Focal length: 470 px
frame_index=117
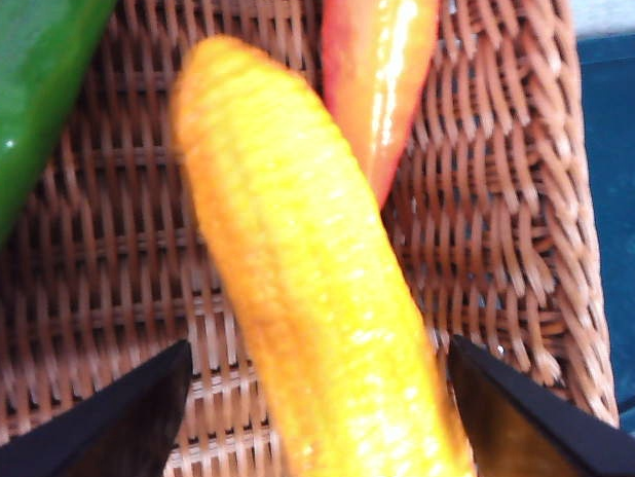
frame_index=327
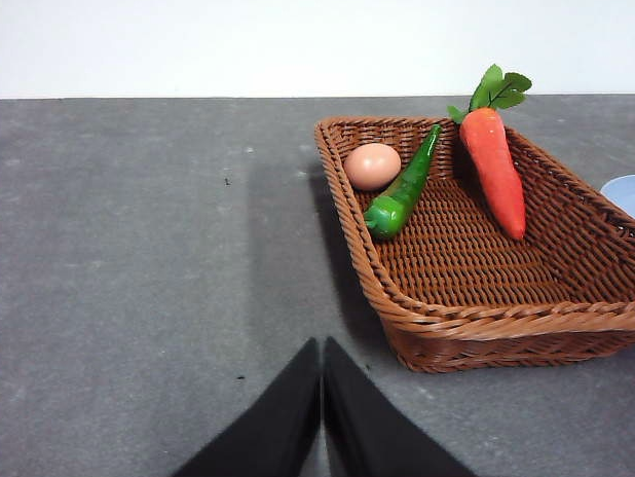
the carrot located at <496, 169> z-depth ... 15.9 inches
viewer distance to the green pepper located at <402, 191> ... 15.0 inches
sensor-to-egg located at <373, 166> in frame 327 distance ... 16.6 inches
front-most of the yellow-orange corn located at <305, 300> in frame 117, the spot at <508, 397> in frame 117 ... the spot at <508, 397> in frame 117
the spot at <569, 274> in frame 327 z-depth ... 13.4 inches
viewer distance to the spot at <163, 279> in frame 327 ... 13.4 inches
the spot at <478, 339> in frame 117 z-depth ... 5.5 inches
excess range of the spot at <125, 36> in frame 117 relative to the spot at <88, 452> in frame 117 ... 2.5 inches
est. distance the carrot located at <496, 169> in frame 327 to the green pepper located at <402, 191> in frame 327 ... 3.6 inches
